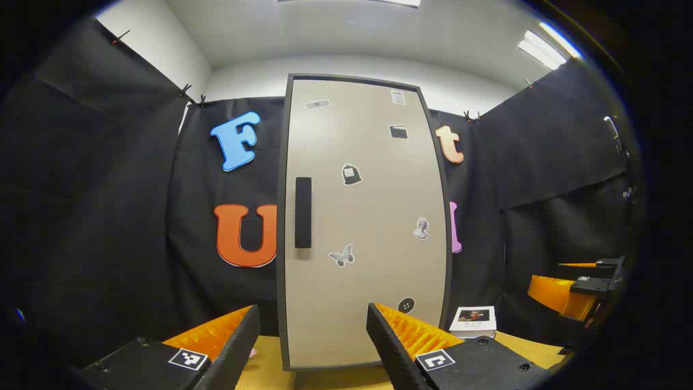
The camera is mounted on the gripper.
Estimate the distance from the camera to point (x=365, y=161). In millimetres, please. Answer in JSON.
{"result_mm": 471}
What's the z-distance of the black handle at (x=304, y=212) from the camera, in millimetres? Answer in JSON.
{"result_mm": 408}
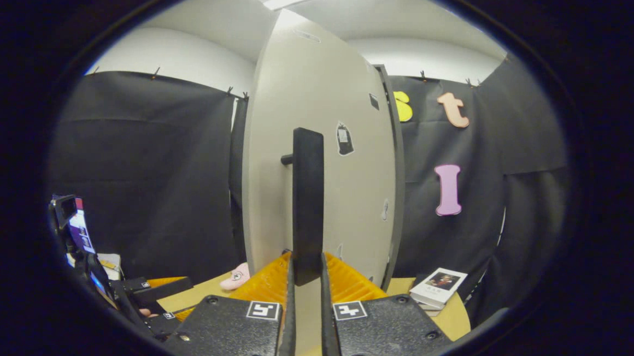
Estimate the distance from the camera to point (x=217, y=172). In millimetres, please. Answer in JSON.
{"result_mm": 851}
What's the z-distance of point (x=204, y=159) from the camera, in millimetres? Answer in JSON.
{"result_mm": 798}
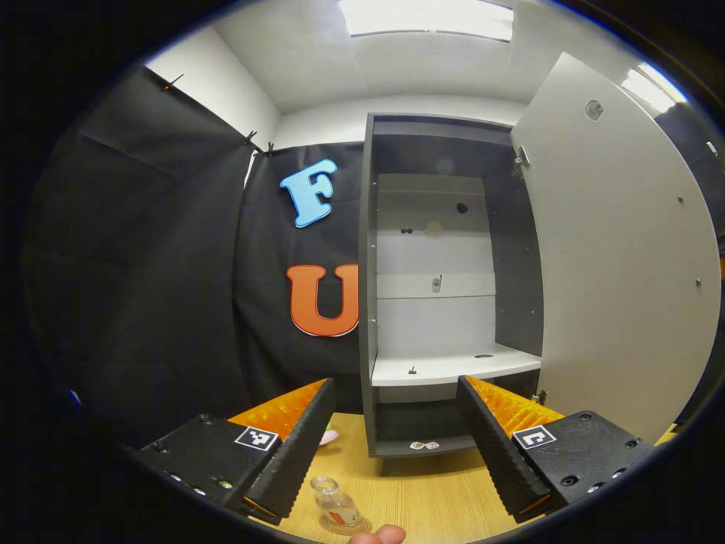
Estimate the distance from the camera to the dark cabinet at (x=367, y=301). In millimetres, please. Answer in JSON.
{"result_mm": 389}
What's the z-distance of the white shelf at (x=448, y=368) from the camera, in millimetres? Answer in JSON.
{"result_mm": 407}
